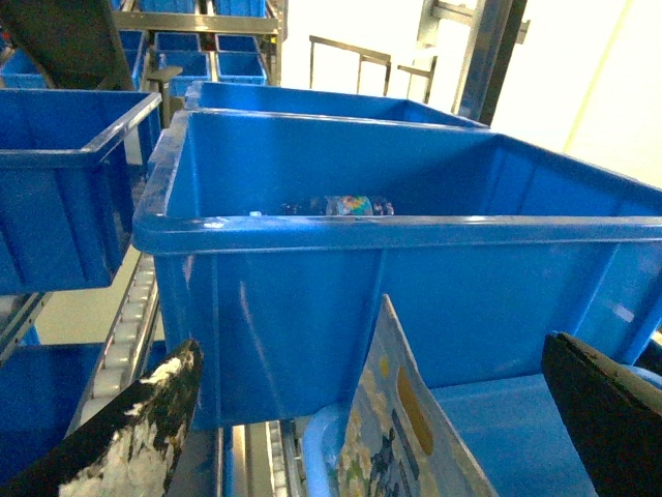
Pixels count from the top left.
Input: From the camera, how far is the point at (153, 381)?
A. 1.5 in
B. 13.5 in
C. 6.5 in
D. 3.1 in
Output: D. 3.1 in
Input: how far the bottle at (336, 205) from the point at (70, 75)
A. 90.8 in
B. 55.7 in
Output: B. 55.7 in
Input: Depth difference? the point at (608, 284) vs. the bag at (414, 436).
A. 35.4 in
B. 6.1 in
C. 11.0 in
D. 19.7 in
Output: B. 6.1 in
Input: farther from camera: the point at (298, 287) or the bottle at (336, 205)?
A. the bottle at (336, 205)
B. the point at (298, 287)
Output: A. the bottle at (336, 205)
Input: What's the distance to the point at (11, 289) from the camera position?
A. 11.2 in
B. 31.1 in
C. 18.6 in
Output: C. 18.6 in
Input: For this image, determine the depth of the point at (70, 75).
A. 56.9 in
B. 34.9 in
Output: A. 56.9 in
